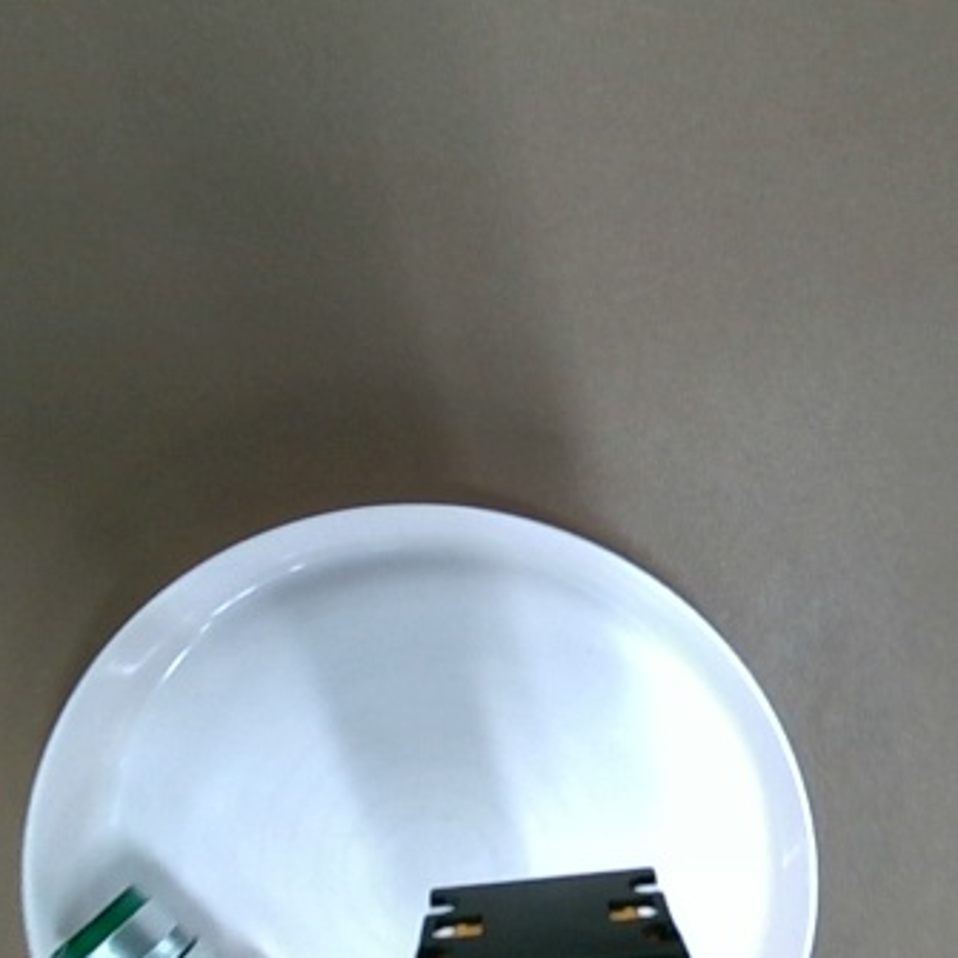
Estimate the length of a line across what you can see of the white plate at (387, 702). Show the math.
Real size ≈ 17.7 cm
Opposite edges: (23, 881), (785, 742)
Apparent size = sqrt((785 - 23)^2 + (881 - 742)^2) = 775 px
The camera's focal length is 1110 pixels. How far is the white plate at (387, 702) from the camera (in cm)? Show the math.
Distance from the camera = focal length * real size / apparent size = 1110 * 17.7 / 775 = 25.4 cm
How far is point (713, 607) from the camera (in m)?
0.269
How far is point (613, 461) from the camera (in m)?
0.262
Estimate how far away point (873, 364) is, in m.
0.262
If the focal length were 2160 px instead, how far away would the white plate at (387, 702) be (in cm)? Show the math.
Distance from the camera = focal length * real size / apparent size = 2160 * 17.7 / 775 = 49.3 cm
